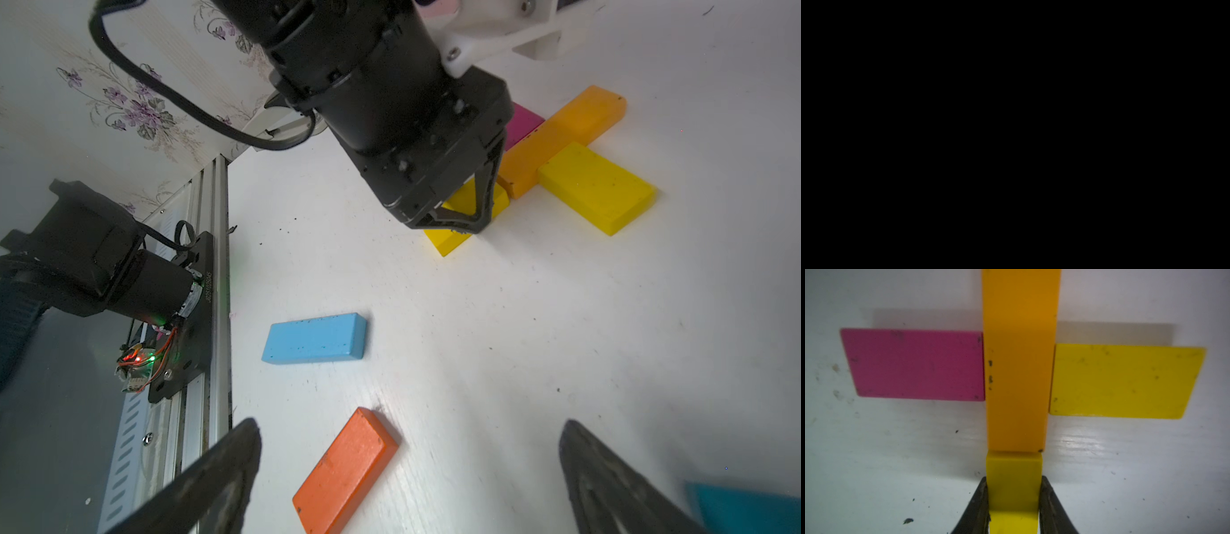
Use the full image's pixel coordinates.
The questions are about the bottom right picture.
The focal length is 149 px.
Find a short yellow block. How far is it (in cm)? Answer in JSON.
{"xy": [1013, 471], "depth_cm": 7.7}
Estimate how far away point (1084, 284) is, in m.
0.065
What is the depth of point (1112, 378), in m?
0.064
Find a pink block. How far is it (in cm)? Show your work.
Location: (915, 365)
Opposite edges: (848, 363), (983, 366)
Span in pixels = √((983 - 848)² + (366 - 363)²) = 135 px
Physical span ≈ 6.0 cm
Depth = focal length · physical span / span in pixels = 149 · 6.0 / 135 = 6.6 cm
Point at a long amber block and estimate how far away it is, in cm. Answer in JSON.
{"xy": [1019, 360], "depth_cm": 6.3}
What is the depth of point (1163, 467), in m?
0.092
